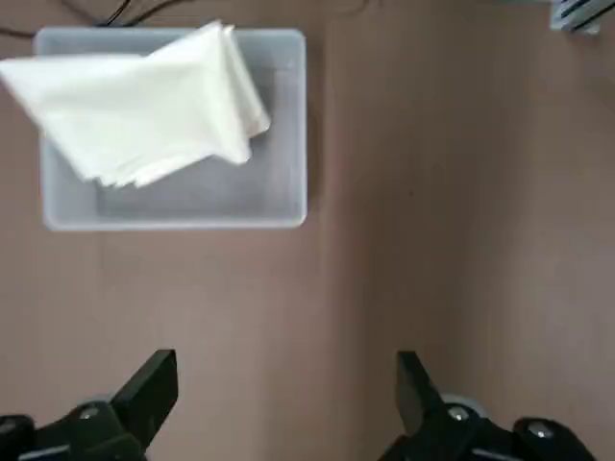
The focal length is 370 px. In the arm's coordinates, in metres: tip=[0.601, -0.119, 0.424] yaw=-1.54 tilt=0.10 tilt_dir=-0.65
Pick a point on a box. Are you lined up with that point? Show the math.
Box: at (214, 194)
Going straight down, the gripper lands at: (291, 254)
Offset right in the image ≈ -0.117 m
Offset up in the image ≈ 0.093 m
Image right, in the arm's axes = (cos(yaw), sin(yaw)) = (cos(-1.54), sin(-1.54)) = (0.031, -1.000)
Image up, in the arm's axes = (-sin(yaw), cos(yaw)) = (1.000, 0.031)
Move = offset right × image right + offset up × image up = -0.117 × (0.031, -1.000) + 0.093 × (1.000, 0.031) = (0.089, 0.120) m
New position = tip + move = (0.601, -0.119) + (0.089, 0.120) = (0.690, 0.001) m
Distance to move = √(0.089² + 0.120²) = 0.149 m
Lined up (within 0.02 m)? 0.149 ≥ 0.02, so no
